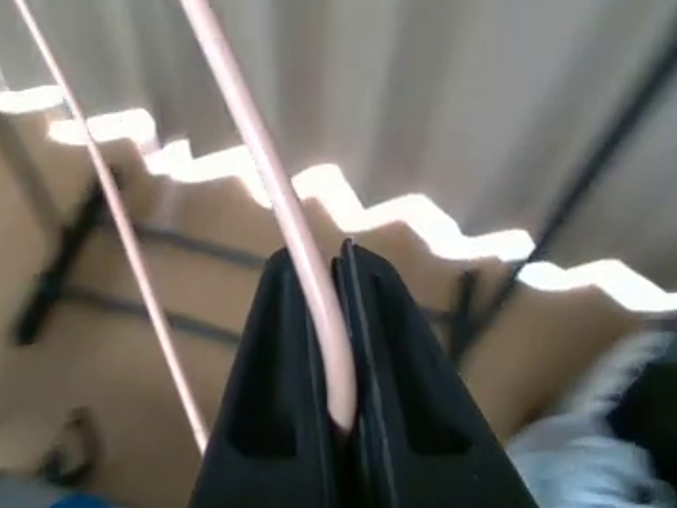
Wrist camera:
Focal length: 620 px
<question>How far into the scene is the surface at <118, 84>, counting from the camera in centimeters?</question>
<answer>around 107.6cm</answer>
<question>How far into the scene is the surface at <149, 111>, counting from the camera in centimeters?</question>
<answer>around 112.9cm</answer>
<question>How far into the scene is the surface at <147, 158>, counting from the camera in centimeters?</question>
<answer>around 118.4cm</answer>
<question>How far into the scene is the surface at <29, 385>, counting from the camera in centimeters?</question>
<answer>around 96.4cm</answer>
